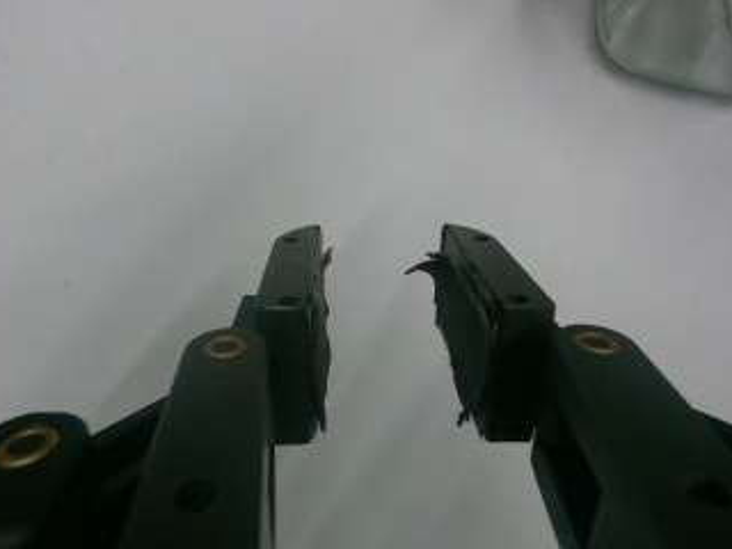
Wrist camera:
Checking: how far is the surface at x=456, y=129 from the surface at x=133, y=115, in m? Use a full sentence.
Between the surface at x=456, y=129 and the surface at x=133, y=115, the distance is 0.106 m.
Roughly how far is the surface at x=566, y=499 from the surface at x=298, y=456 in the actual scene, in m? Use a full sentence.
In the real scene, the surface at x=566, y=499 and the surface at x=298, y=456 are separated by 0.082 m, point to point.
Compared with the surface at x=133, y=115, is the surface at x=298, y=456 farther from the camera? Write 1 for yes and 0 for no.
0
